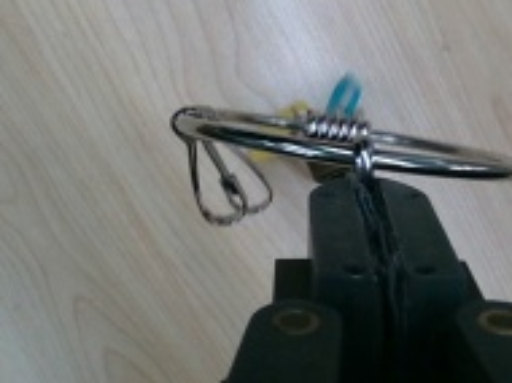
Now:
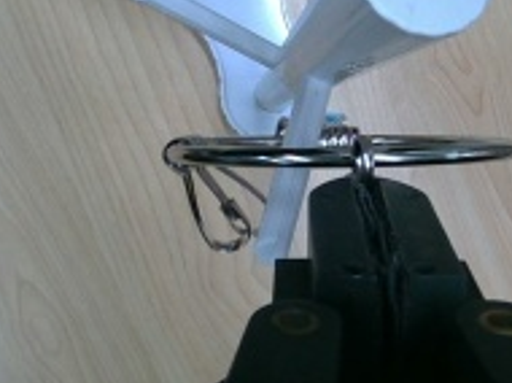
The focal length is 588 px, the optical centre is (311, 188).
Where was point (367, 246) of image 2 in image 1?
on the gripper
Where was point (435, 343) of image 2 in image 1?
on the gripper
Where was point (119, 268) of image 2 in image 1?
[78, 87]
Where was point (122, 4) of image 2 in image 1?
out of view
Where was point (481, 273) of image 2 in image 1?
out of view
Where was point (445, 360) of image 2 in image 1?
on the gripper
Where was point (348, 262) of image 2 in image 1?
on the gripper
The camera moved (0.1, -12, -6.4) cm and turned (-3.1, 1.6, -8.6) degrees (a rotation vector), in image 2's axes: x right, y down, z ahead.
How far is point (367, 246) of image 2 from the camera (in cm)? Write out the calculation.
Match in image 1: it moves with the camera, so can't triangulate
Estimated depth ≈ 8.8 cm
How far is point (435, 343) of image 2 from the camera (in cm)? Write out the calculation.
Match in image 1: it moves with the camera, so can't triangulate
Estimated depth ≈ 7.8 cm
